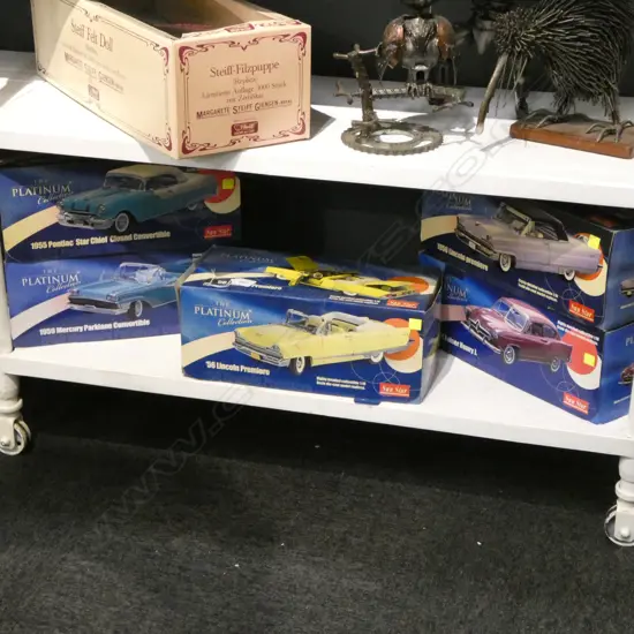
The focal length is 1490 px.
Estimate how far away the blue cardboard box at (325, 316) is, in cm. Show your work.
Edge pixels: (178, 309), (439, 342)
True span ≈ 39.9 cm
Span in the image = √((439 − 178)² + (342 − 309)²) = 263 px
Distance = focal length × true span ÷ span in the image = 1490 × 39.9 ÷ 263 = 226.0 cm
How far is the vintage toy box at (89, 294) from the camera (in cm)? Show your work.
Edge pixels: (4, 271), (197, 257)
True span ≈ 30.4 cm
Span in the image = √((197 − 4)² + (271 − 257)²) = 194 px
Distance = focal length × true span ÷ span in the image = 1490 × 30.4 ÷ 194 = 233.5 cm
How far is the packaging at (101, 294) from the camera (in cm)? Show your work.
Edge pixels: (4, 271), (197, 257)
True span ≈ 30.4 cm
Span in the image = √((197 − 4)² + (271 − 257)²) = 194 px
Distance = focal length × true span ÷ span in the image = 1490 × 30.4 ÷ 194 = 233.5 cm
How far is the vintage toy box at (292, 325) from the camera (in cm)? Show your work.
Edge pixels: (178, 309), (439, 342)
True span ≈ 39.9 cm
Span in the image = √((439 − 178)² + (342 − 309)²) = 263 px
Distance = focal length × true span ÷ span in the image = 1490 × 39.9 ÷ 263 = 226.0 cm
